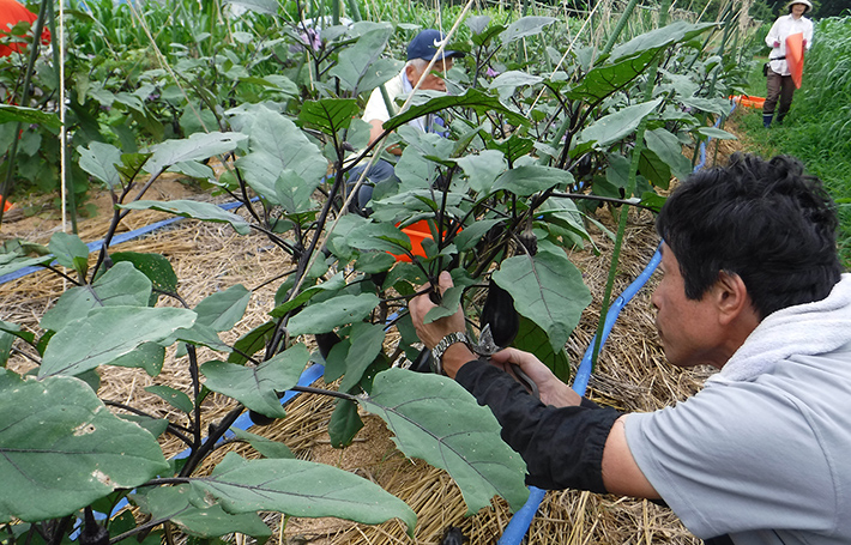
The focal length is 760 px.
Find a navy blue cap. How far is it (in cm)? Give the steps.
Location: (428, 46)
Endpoints: (408, 46), (463, 53)
Apparent span = √((463 - 408)² + (53 - 46)²) = 55 px
True span ≈ 25.0 cm
Depth = focal length · true span / apparent span = 760 · 25.0 / 55 = 345.5 cm
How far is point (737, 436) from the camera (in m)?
1.483
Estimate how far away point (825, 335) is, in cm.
154.1
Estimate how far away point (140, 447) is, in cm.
110.7
